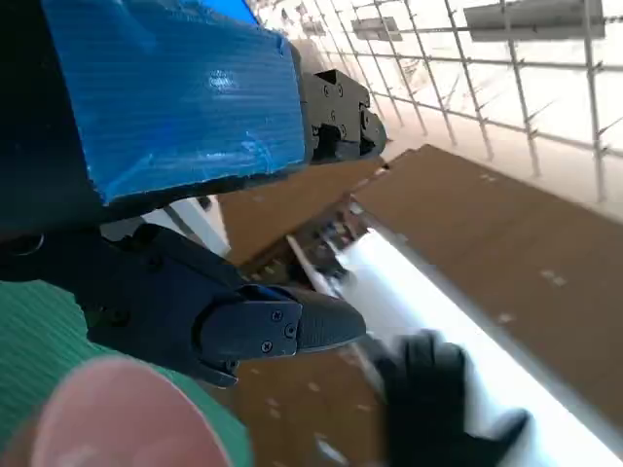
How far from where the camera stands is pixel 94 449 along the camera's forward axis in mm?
297

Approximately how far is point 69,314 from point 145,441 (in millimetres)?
179

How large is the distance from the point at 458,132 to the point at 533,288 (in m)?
2.354

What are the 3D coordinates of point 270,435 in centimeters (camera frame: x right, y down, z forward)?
(-21.4, 106.5, 202.5)

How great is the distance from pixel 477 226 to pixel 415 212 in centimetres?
56.0

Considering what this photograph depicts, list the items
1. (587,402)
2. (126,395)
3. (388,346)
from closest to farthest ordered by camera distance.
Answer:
(126,395)
(587,402)
(388,346)

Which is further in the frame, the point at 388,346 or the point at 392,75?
the point at 392,75

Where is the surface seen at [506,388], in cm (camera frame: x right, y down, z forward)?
(99.1, 77.2, 191.0)

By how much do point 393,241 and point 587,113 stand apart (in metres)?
1.646

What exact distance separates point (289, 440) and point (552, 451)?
1.209 metres

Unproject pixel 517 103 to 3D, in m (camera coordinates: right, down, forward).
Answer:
(1.751, -1.120, 3.201)

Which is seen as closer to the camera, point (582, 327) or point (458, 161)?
point (582, 327)

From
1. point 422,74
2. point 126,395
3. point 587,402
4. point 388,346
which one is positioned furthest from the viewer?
point 422,74

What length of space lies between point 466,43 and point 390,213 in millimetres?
1661

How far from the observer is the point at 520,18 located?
2684mm

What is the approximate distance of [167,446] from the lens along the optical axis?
327 millimetres

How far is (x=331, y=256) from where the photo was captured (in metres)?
3.307

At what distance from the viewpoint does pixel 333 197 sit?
12.094ft

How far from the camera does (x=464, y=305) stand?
7.452 ft

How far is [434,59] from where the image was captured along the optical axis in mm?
3787

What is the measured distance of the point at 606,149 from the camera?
2.696 m

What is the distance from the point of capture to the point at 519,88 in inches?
121.53

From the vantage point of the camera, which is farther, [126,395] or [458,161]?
[458,161]
